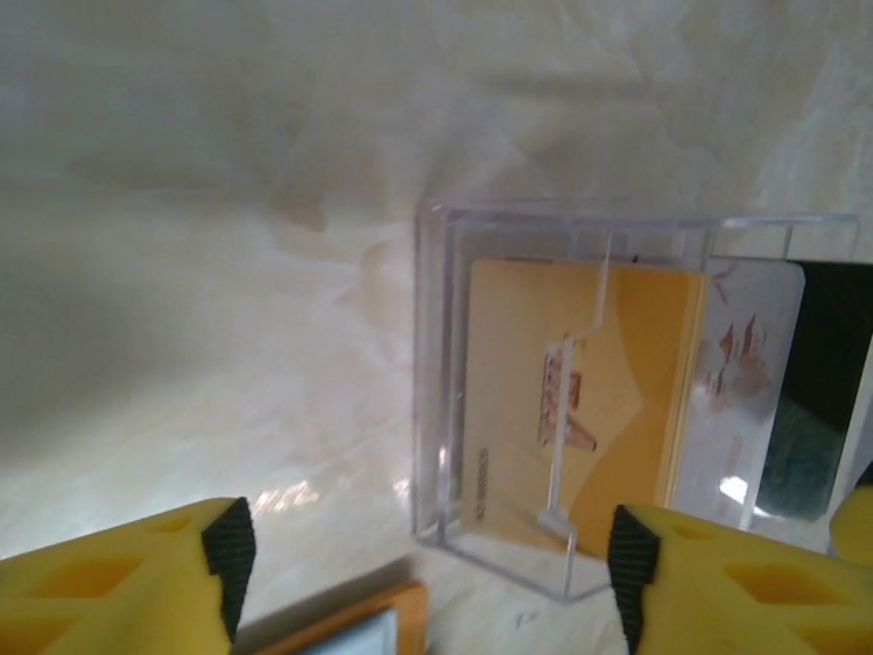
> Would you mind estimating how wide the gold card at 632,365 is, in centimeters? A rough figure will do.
6
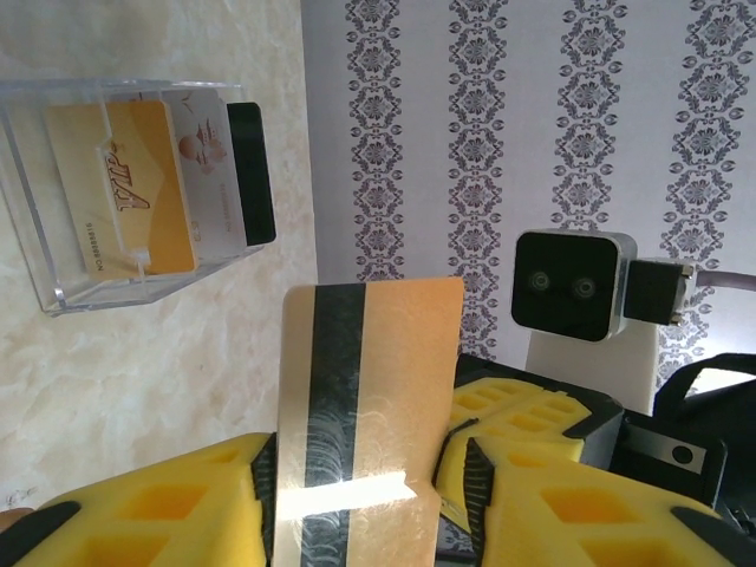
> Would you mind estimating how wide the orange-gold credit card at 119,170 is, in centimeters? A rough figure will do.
6
